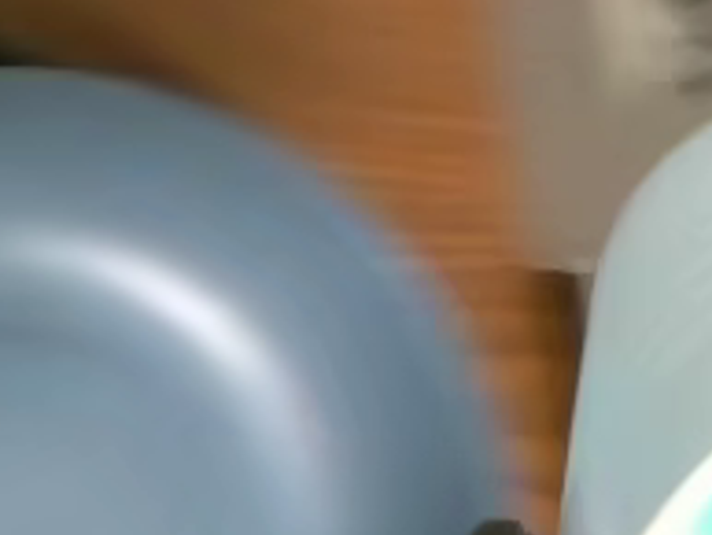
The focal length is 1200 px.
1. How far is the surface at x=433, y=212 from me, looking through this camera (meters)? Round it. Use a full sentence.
The distance between the lens and the surface at x=433, y=212 is 0.37 m.
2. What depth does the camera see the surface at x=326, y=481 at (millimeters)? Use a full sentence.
Along the camera's viewing axis, the surface at x=326, y=481 is 303 mm out.
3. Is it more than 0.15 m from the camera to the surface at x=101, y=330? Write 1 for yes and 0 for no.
1
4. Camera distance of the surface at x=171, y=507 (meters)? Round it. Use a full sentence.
In this image, the depth of the surface at x=171, y=507 is roughly 0.29 m.
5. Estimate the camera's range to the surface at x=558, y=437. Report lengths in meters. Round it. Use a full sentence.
In this image, the depth of the surface at x=558, y=437 is roughly 0.38 m.
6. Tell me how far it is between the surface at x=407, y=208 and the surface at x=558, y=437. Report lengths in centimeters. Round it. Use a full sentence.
The actual distance between the surface at x=407, y=208 and the surface at x=558, y=437 is close to 9 cm.
